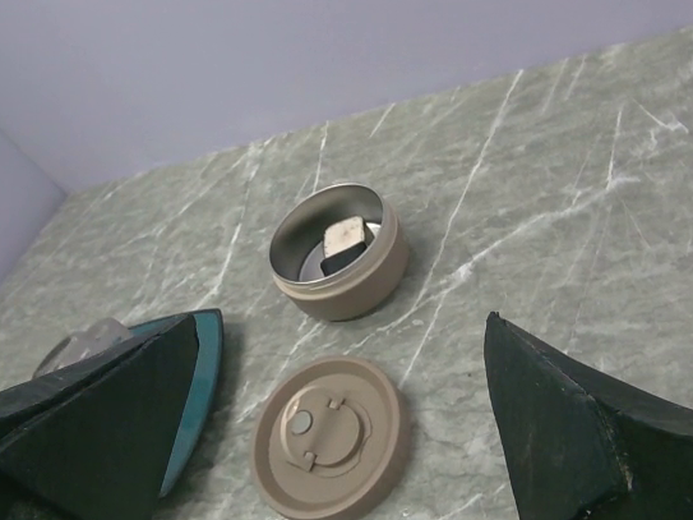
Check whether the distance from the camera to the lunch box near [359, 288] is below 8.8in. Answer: Nope
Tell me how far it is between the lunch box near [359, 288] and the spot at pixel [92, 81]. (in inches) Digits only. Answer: 22.2
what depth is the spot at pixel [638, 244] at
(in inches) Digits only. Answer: 13.6
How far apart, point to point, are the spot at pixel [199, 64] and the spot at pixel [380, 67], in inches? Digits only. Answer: 9.3
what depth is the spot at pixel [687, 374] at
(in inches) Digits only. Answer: 11.0
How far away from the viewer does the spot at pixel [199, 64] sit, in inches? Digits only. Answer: 25.3
